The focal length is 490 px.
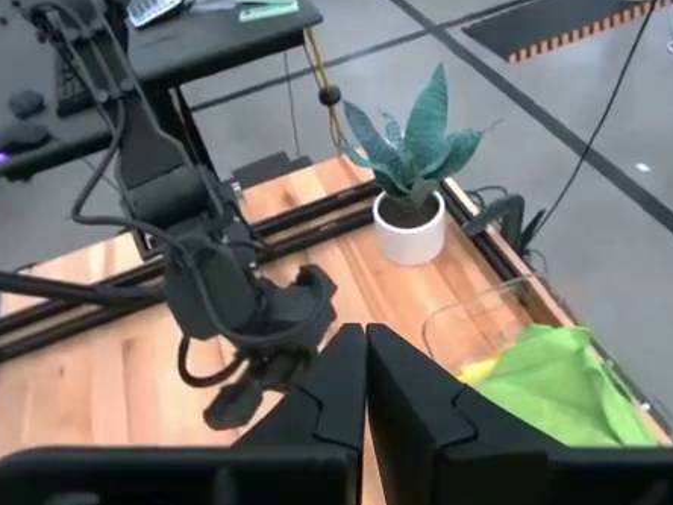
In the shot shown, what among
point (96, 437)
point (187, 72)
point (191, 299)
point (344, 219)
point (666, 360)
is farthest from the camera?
point (666, 360)

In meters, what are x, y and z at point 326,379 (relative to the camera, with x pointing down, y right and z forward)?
(0.020, -0.002, 0.076)

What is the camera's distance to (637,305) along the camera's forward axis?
1.540 m

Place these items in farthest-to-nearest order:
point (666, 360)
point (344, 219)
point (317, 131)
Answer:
point (317, 131), point (666, 360), point (344, 219)

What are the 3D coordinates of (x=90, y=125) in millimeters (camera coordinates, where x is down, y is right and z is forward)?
(-263, -510, 998)

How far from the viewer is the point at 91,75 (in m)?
0.405

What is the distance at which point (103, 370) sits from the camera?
0.671 metres

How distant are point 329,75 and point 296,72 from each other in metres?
0.227

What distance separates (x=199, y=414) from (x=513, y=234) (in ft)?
1.638

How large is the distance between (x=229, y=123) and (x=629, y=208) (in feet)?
5.951

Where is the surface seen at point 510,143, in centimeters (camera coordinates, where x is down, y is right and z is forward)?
(-45.7, 72.7, 206.7)

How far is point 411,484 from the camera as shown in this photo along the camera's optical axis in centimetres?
7.2

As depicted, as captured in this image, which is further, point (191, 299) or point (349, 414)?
point (191, 299)

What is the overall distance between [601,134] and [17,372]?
2.184 m

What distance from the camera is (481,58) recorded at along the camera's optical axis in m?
2.513

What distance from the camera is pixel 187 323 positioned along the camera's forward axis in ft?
1.155

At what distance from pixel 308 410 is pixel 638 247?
1913 millimetres

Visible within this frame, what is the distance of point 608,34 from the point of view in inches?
98.46

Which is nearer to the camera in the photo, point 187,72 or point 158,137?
point 158,137

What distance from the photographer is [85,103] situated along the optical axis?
102.4cm

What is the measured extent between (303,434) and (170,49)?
105.9 centimetres

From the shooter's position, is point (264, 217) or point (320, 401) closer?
point (320, 401)

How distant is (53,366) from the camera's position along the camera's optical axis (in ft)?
2.260
